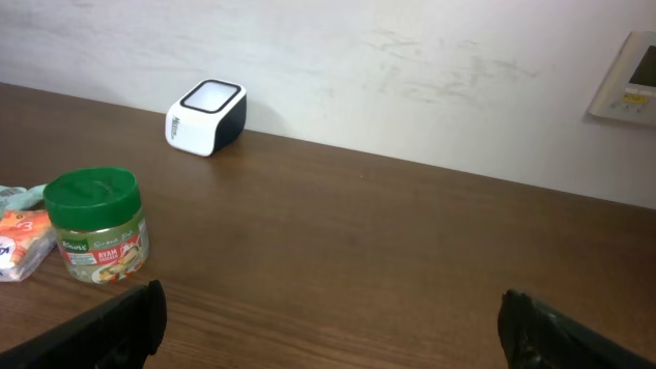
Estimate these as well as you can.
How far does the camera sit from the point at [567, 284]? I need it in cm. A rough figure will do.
39 cm
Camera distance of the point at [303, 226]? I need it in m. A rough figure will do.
0.41 m
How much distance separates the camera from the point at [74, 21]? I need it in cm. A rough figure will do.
60 cm
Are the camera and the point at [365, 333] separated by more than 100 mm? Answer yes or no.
yes
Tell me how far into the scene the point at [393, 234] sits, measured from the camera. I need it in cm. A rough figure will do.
42 cm
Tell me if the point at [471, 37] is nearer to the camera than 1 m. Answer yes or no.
yes
